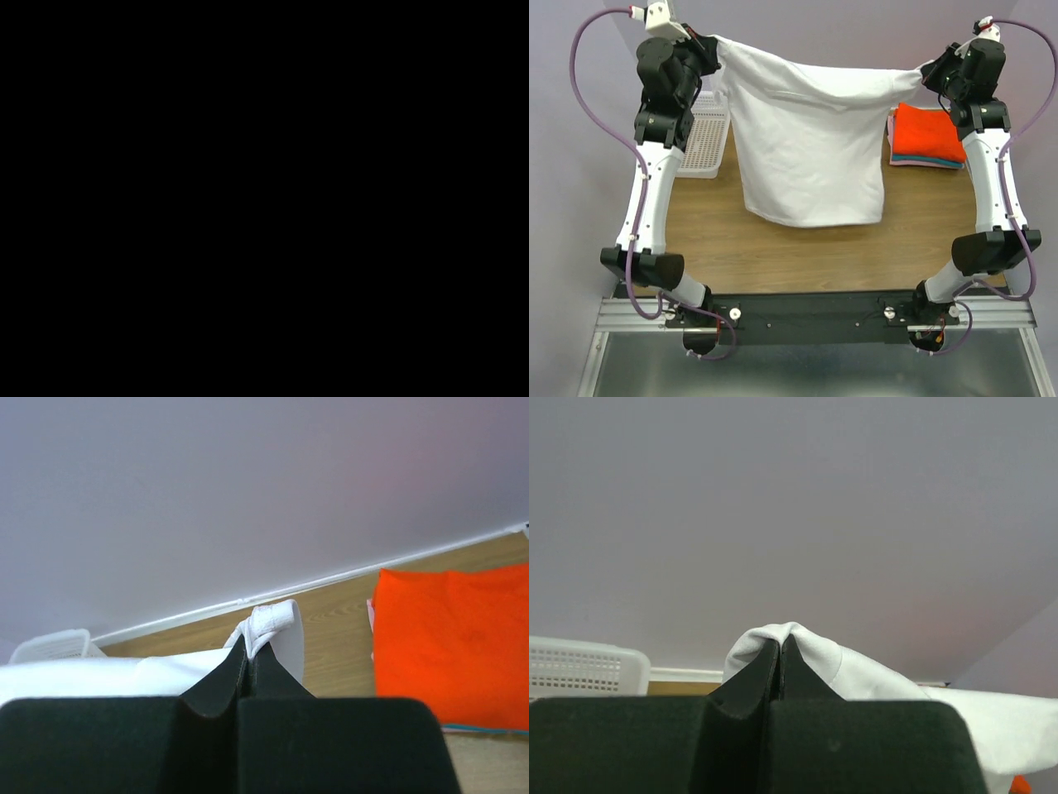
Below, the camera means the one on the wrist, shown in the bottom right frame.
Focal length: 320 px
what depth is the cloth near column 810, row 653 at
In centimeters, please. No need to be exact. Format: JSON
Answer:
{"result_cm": 15}
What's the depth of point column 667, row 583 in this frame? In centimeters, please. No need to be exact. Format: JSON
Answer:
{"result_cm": 53}
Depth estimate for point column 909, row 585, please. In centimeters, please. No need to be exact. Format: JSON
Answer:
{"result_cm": 64}
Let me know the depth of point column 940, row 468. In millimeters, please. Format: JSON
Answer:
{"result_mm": 469}
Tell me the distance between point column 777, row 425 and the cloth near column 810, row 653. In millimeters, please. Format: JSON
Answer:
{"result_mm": 332}
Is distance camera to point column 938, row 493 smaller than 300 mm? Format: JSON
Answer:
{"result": false}
